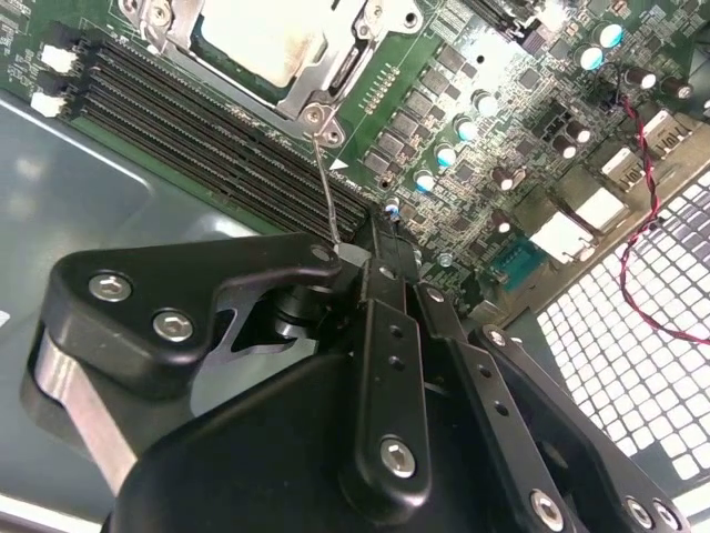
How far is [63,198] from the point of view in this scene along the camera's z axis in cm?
17.0

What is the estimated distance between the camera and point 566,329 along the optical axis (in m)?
0.18

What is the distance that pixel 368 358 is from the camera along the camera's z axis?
80 millimetres

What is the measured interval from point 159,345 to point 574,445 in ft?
0.27

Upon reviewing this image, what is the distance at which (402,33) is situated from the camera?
0.567 feet

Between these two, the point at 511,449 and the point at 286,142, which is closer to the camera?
the point at 511,449

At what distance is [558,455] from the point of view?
0.303 feet

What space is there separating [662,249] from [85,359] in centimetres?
18.1

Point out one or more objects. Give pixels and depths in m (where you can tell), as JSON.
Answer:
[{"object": "cpu cover", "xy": [357, 59], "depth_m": 0.174}, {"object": "thin wire locking lever", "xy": [323, 178]}]

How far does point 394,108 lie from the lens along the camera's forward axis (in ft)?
0.62

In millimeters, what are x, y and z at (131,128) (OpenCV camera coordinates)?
(-99, -61, 195)

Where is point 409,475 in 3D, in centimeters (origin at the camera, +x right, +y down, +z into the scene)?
(0.8, 2.9, 6.1)

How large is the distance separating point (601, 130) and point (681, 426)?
12.3cm

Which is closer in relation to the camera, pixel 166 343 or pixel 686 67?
pixel 166 343

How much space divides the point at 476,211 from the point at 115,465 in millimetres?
186

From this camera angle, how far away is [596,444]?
8.8 cm

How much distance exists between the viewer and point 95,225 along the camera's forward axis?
170 mm

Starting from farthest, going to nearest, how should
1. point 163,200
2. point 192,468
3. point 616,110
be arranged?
point 163,200 → point 616,110 → point 192,468
